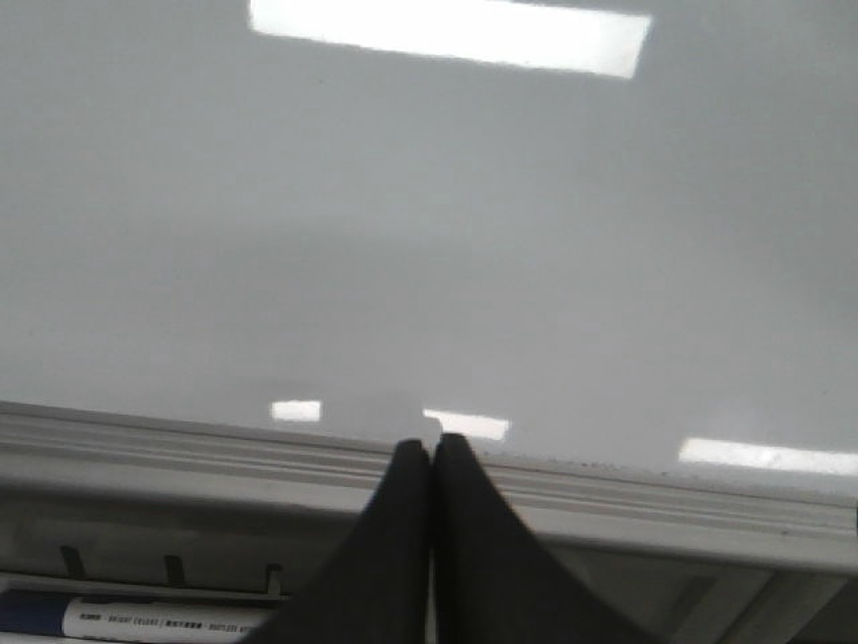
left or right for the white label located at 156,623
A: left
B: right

A

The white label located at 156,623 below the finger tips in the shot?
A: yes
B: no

A

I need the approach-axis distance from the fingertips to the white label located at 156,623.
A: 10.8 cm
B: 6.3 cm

A

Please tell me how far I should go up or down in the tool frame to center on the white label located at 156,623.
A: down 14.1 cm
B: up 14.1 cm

A

